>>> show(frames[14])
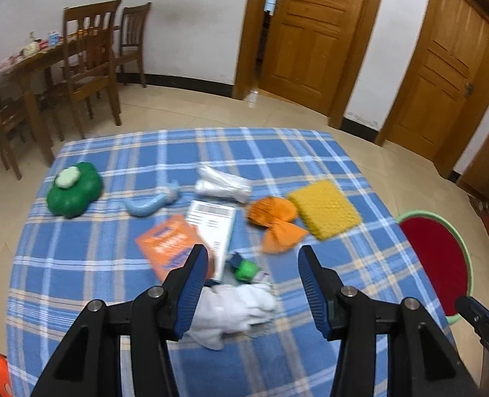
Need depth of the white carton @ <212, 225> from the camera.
Approximately 227 millimeters
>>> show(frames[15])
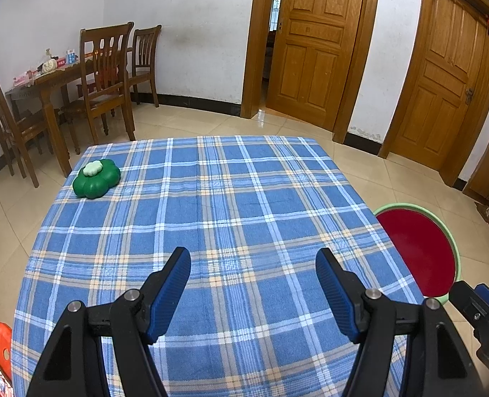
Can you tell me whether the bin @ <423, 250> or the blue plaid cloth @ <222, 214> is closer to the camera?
The blue plaid cloth
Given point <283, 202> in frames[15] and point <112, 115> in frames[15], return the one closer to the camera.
Point <283, 202> in frames[15]
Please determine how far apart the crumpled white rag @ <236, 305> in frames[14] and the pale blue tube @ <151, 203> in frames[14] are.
Approximately 155 millimeters
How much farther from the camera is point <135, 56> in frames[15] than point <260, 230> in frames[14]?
1569 millimeters
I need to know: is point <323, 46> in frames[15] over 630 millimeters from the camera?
Yes
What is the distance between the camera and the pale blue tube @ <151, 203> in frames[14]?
Approximately 242 millimeters
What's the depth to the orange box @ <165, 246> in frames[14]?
Approximately 154 millimeters
